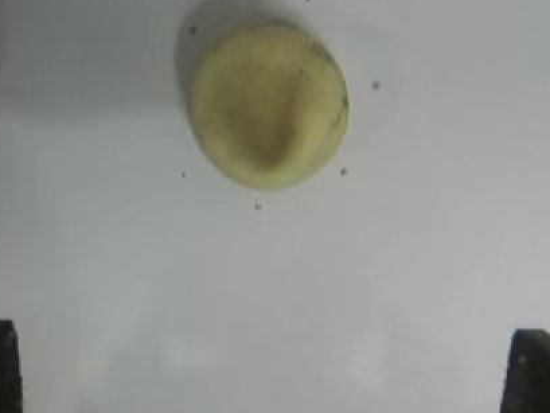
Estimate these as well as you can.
range to pixel <471, 233>: 279 millimeters
dist pixel <324, 175> to pixel <492, 67>: 77 millimeters
direct distance pixel <471, 233>–pixel <53, 156>: 174 millimeters
pixel <366, 82> to pixel <227, 323> straight line: 115 millimeters
